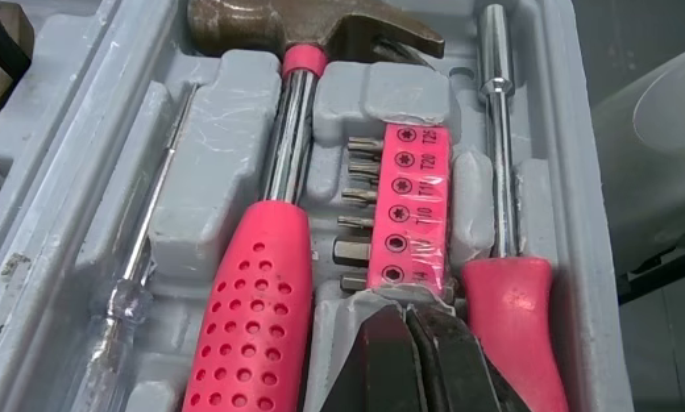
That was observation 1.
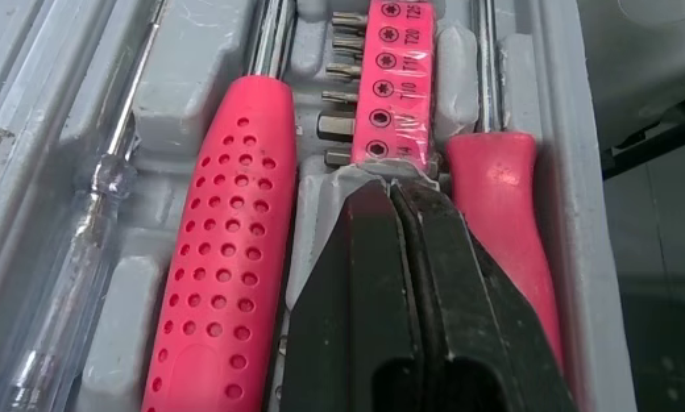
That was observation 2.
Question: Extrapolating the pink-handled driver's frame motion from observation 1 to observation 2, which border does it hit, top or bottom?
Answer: top

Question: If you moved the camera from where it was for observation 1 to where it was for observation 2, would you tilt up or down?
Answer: down

